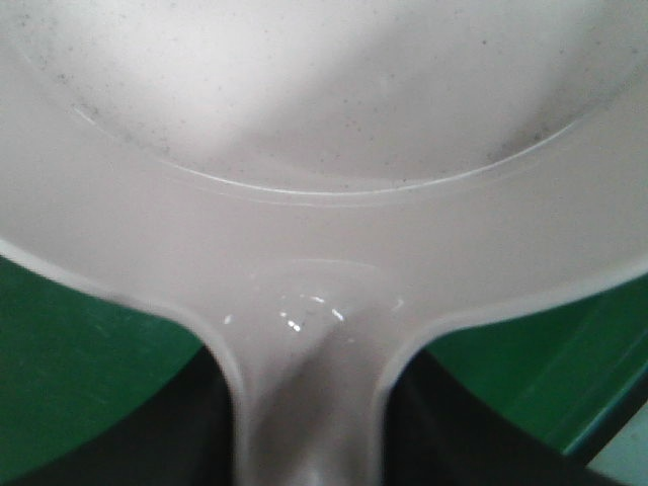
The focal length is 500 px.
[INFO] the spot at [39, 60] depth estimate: 0.122 meters
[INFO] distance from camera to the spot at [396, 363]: 0.087 meters
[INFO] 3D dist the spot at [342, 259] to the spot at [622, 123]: 0.071 meters
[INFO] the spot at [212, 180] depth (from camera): 0.145 meters
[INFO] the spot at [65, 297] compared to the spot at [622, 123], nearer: the spot at [622, 123]
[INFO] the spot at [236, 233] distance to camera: 0.125 meters
